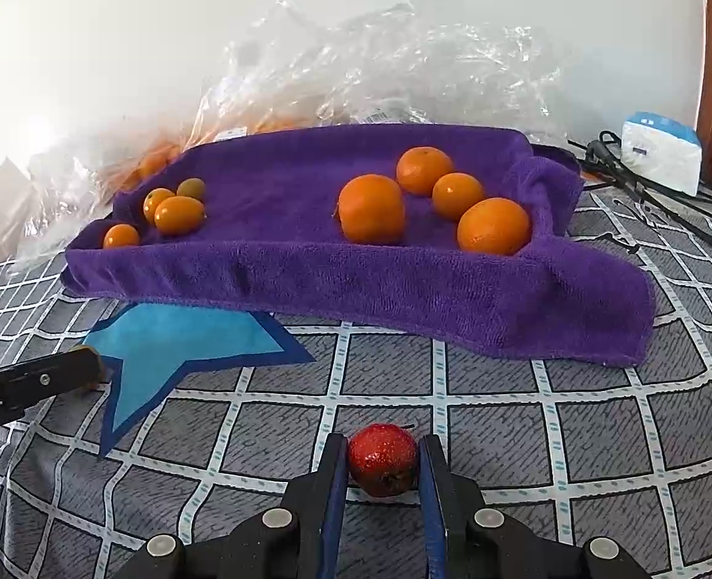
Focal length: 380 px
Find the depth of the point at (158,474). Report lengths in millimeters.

Somewhere near 124 millimeters.

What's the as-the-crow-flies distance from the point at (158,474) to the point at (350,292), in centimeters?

The distance is about 11.3 centimeters.

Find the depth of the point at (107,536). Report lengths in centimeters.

10.2 centimeters.

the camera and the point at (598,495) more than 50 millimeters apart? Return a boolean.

True

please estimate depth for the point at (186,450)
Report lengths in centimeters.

13.3 centimeters from the camera.

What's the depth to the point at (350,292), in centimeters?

I'd say 16.9 centimeters.

